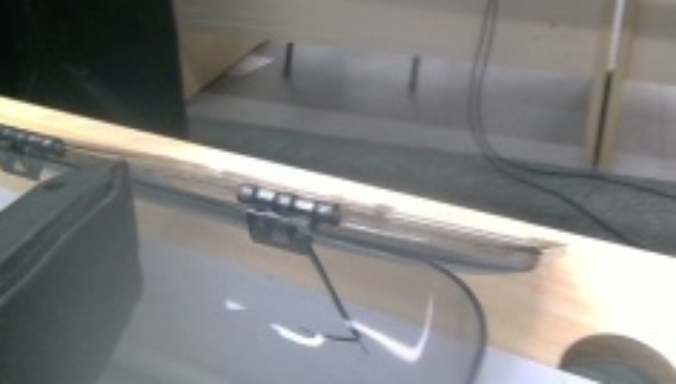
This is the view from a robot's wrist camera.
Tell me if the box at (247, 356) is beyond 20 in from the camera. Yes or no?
no
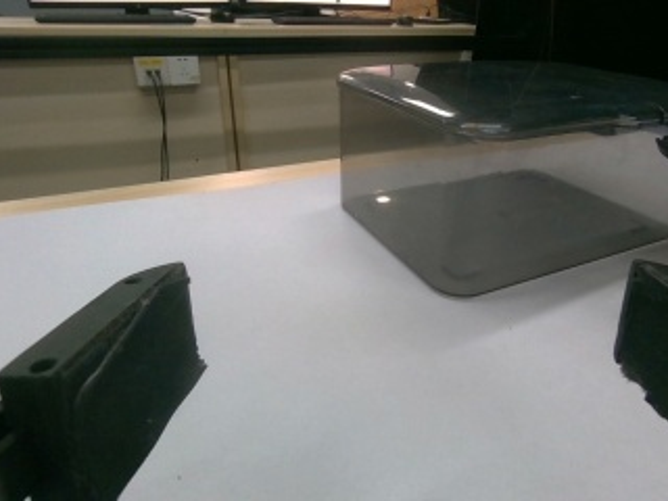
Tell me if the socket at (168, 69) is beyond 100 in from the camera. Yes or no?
no
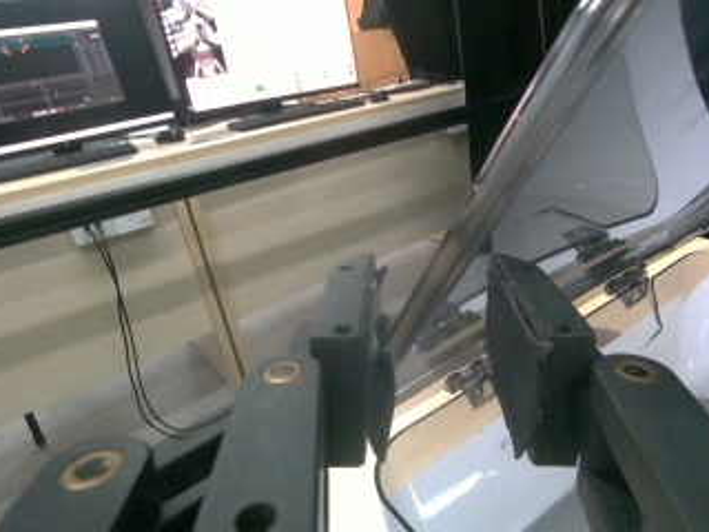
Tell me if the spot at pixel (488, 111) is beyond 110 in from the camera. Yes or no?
no
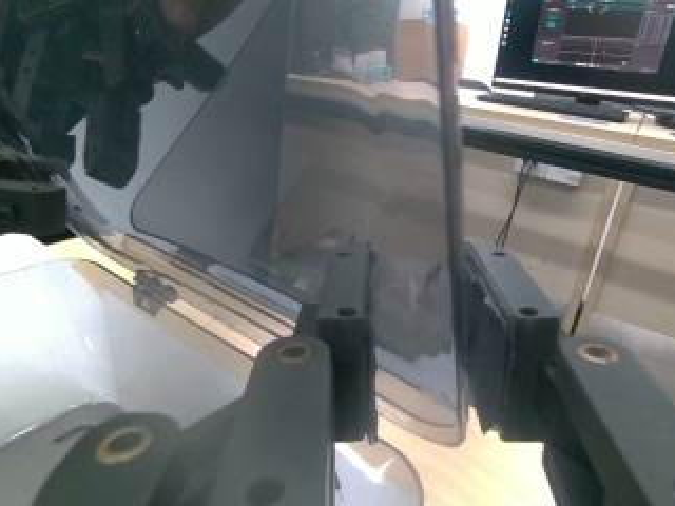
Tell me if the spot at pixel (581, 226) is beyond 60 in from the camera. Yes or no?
no
